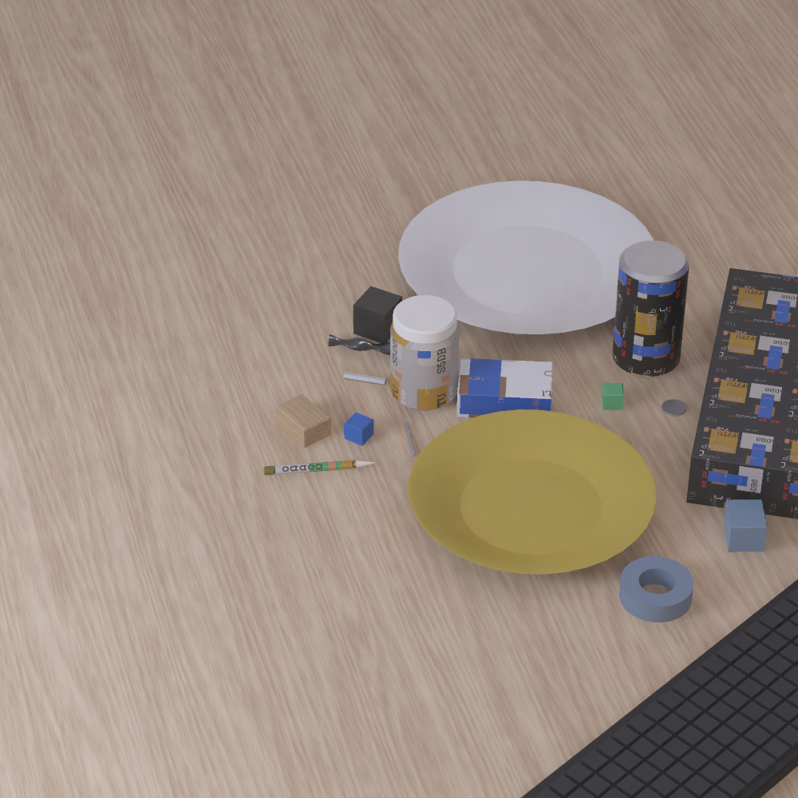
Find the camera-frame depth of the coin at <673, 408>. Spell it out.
two hundred thirty-seven centimetres
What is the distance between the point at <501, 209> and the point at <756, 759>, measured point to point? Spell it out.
eighty centimetres
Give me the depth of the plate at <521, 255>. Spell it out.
two hundred fifty-six centimetres
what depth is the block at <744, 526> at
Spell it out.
two hundred twenty centimetres
